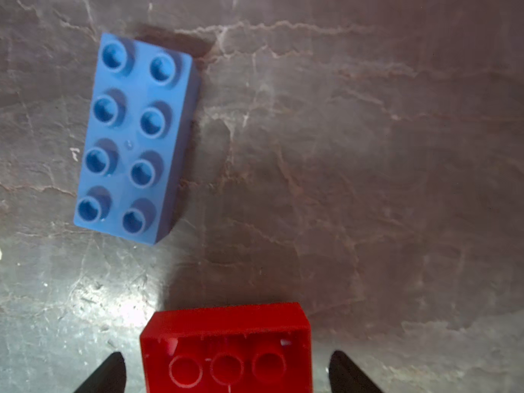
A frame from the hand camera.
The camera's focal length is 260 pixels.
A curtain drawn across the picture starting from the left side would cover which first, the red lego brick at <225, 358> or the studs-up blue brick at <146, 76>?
the studs-up blue brick

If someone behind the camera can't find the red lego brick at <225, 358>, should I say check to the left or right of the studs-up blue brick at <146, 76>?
right

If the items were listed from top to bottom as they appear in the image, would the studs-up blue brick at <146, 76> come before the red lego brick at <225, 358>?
yes

